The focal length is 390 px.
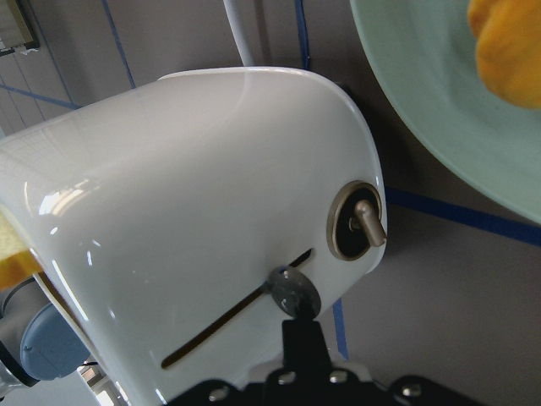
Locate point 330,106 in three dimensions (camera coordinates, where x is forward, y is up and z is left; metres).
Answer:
(0.187, 0.045, -0.027)

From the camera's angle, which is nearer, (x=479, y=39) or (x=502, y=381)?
(x=479, y=39)

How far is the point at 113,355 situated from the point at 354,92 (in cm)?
16.4

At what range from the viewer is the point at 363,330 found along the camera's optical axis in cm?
30.8

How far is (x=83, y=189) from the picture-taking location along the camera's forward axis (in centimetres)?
14.0

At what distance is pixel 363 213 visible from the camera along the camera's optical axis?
181mm

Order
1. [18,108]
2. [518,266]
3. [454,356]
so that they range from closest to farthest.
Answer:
[518,266] → [454,356] → [18,108]

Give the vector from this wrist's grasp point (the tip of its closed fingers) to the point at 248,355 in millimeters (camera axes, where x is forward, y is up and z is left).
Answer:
(2, -4, 22)

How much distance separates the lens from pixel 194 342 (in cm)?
14.4

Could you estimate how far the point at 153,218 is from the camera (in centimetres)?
13.8

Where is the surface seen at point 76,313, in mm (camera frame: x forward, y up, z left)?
(136, -39, 69)

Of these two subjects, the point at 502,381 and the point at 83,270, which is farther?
the point at 502,381

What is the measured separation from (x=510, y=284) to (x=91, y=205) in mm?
194

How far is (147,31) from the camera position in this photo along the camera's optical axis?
33.1 centimetres

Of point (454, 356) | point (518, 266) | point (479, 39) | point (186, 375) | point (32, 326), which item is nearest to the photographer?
point (479, 39)

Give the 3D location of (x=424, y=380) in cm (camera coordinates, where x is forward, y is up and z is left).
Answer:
(10.7, -4.9, -4.1)

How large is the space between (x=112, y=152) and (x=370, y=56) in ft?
0.367

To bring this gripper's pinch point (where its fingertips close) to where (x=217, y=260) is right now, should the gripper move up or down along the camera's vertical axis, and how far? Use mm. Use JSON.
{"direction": "up", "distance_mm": 38}

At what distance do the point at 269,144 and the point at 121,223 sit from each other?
68mm

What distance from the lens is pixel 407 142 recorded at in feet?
0.648

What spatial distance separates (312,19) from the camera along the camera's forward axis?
0.204 metres

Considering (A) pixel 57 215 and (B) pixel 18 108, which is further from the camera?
(B) pixel 18 108

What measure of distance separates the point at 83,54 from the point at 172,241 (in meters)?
0.423

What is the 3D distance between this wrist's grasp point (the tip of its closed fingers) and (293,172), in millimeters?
73

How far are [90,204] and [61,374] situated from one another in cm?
60.6

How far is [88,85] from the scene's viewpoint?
50.0cm

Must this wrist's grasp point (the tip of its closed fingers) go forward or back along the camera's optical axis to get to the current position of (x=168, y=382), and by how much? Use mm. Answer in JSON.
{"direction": "back", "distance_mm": 20}
